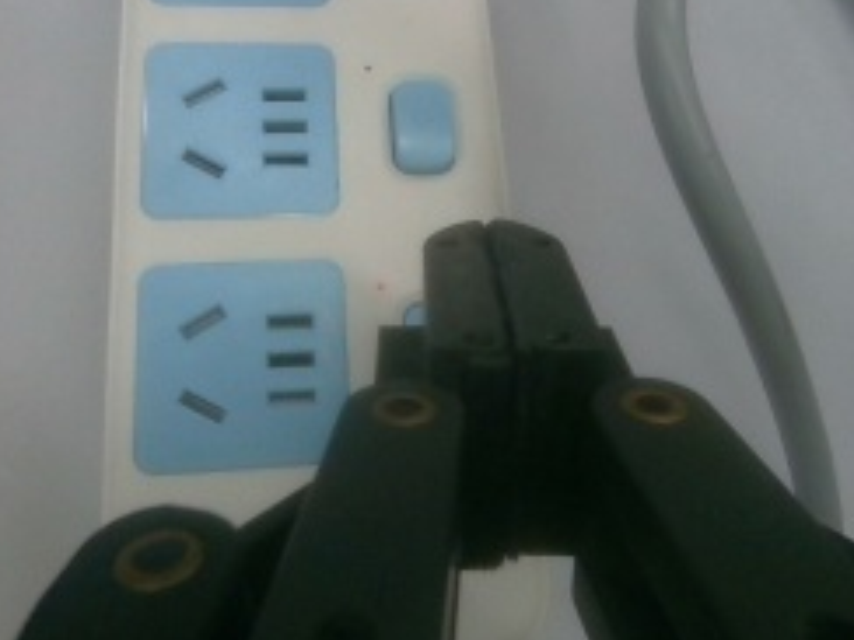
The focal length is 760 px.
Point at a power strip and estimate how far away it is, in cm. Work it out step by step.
Location: (309, 138)
Edge pixels: (115, 163), (503, 178)
Size in the image = sqrt((503 - 115)**2 + (178 - 163)**2) = 388 px
Physical size ~ 6.9 cm
Depth = focal length * physical size / size in the image = 760 * 6.9 / 388 = 13.5 cm
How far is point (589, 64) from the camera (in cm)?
18.9
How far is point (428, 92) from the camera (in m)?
0.143
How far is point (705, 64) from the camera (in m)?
0.195
